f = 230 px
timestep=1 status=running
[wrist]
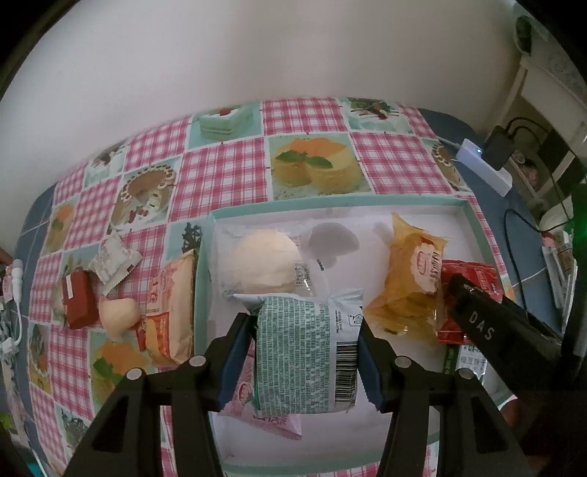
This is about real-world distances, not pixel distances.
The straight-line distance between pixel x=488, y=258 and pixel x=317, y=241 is 198 millimeters.
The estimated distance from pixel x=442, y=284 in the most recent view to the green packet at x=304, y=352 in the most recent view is 130 millimeters.
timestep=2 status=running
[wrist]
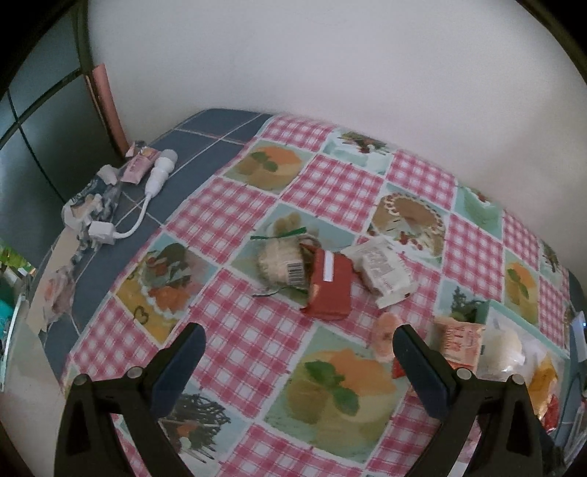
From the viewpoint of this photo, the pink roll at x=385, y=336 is 193 millimeters away.
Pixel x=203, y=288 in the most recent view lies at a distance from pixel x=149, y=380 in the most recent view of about 197 millimeters.
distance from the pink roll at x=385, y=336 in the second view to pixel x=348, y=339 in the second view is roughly 41 millimeters
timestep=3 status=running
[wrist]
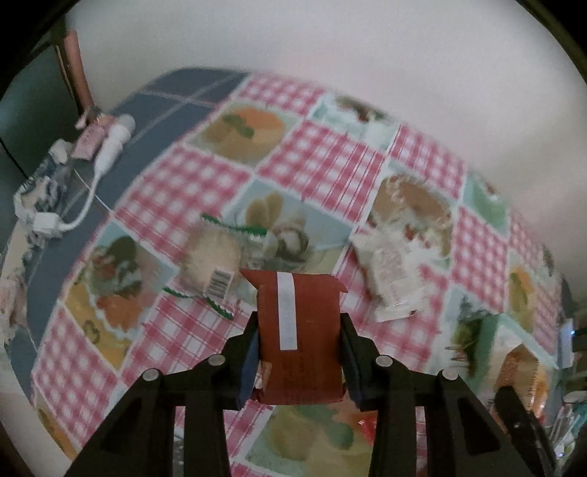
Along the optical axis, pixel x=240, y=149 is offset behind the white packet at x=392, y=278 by 62 millimeters.
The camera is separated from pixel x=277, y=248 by 204 millimeters.
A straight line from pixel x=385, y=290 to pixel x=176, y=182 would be 242 millimeters long.
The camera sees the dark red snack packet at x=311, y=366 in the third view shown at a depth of 95 millimeters.
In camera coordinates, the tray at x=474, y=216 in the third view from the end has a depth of 205 millimeters.
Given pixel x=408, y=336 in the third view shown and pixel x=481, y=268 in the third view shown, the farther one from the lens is pixel x=481, y=268 in the third view shown.
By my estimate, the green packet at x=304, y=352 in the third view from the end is 96 millimeters from the camera.
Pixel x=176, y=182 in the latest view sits 220 millimeters from the camera.
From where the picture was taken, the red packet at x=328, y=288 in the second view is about 213 millimeters away.
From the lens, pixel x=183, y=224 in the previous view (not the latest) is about 295 millimeters away.
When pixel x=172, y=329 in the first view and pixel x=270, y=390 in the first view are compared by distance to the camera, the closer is pixel x=270, y=390 in the first view.
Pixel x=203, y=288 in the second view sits 246 millimeters from the camera.
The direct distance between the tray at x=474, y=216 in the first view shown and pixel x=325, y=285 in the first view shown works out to 198 millimeters.
